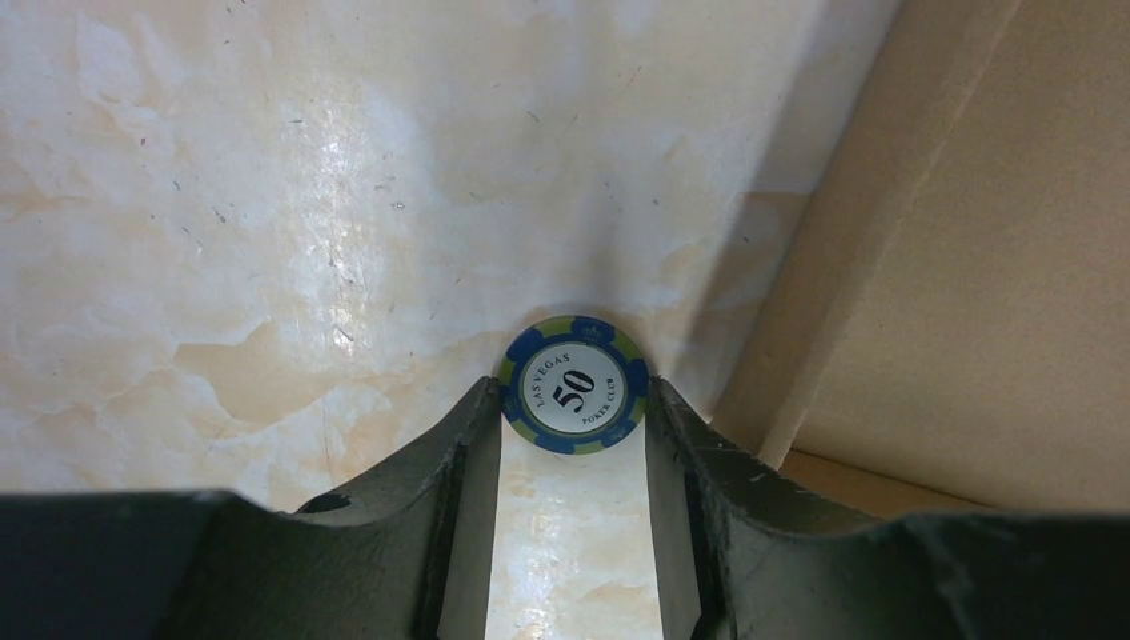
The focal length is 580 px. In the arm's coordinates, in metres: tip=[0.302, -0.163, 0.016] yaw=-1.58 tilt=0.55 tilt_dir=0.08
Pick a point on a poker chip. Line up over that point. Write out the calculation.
Poker chip: at (574, 367)
Going straight down, the gripper lands at: (574, 394)
Offset right in the picture ≈ 0.000 m
Offset up in the picture ≈ 0.009 m
Picture right, in the arm's axes = (cos(yaw), sin(yaw)) = (cos(-1.58), sin(-1.58)) = (-0.009, -1.000)
Picture up, in the arm's axes = (-sin(yaw), cos(yaw)) = (1.000, -0.009)
Move = offset right · picture right + offset up · picture up = 0.000 · (-0.009, -1.000) + 0.009 · (1.000, -0.009) = (0.009, 0.000) m
New position = tip + move = (0.302, -0.163) + (0.009, 0.000) = (0.311, -0.163) m
Length of the move = √(0.009² + 0.000²) = 0.009 m
Already lined up (within 0.02 m)? 0.009 < 0.02, so yes
